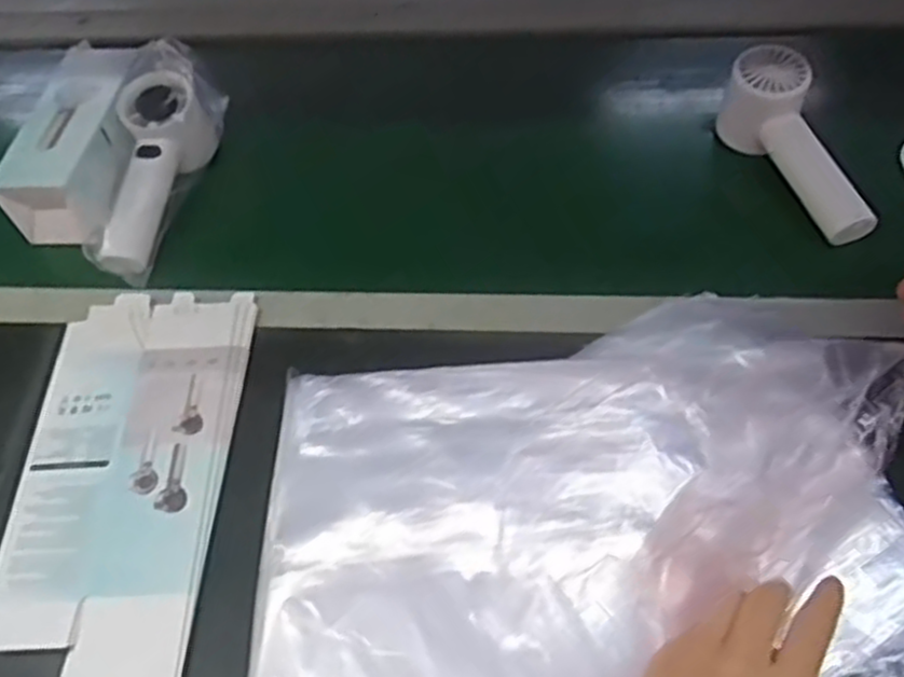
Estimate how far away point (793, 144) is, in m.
0.56
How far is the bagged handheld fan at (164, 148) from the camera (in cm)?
61.3
